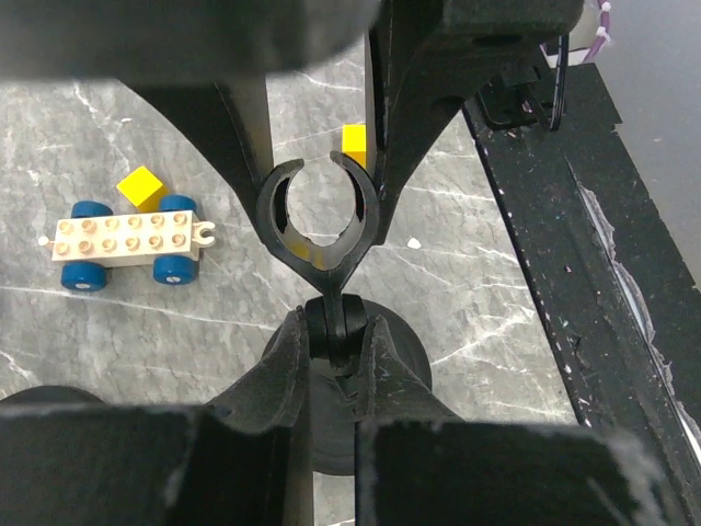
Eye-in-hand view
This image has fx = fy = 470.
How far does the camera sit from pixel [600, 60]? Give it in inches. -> 16 in.
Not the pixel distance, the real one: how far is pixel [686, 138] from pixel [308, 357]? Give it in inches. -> 17 in.
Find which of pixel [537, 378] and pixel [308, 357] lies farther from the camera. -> Pixel [537, 378].
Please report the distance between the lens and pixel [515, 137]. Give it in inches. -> 15 in.
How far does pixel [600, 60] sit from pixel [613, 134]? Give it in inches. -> 3 in.
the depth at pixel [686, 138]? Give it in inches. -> 15 in.
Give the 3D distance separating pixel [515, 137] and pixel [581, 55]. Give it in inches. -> 4 in.
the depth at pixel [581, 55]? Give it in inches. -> 16 in.
